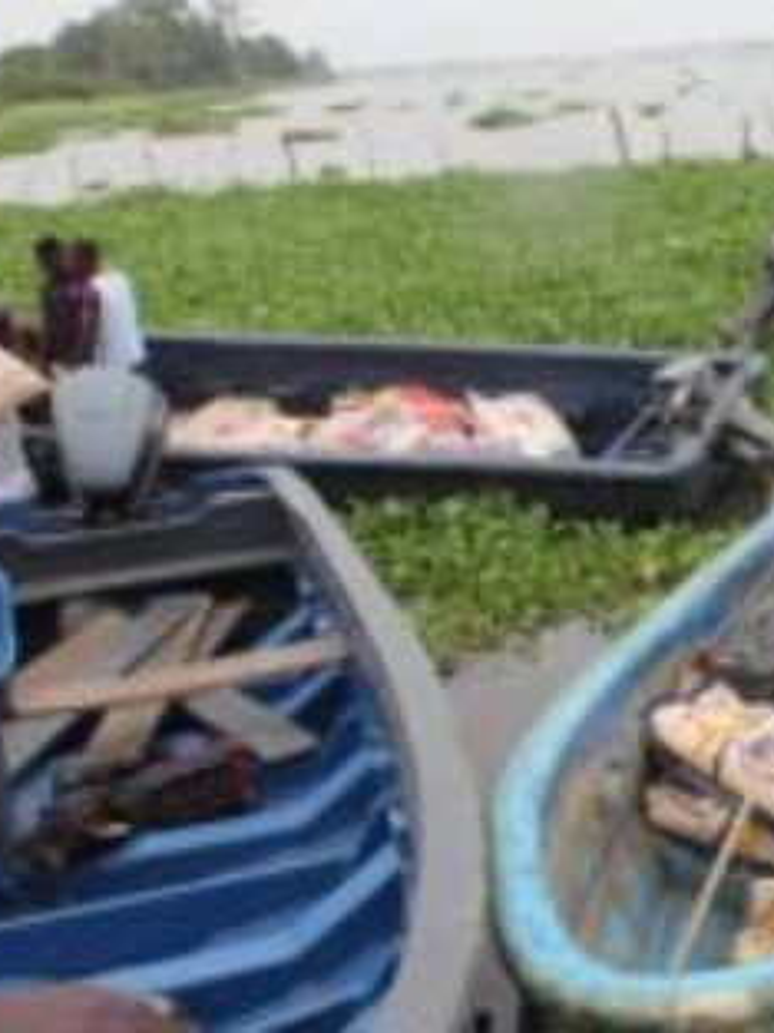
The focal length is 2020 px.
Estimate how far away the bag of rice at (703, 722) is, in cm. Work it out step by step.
Endpoints: (649, 732), (772, 711)
Real span ≈ 39.3 cm
Span in the image = √((772 - 649)² + (732 - 711)²) = 125 px
Depth = focal length · real span / span in the image = 2020 · 39.3 / 125 = 635.1 cm
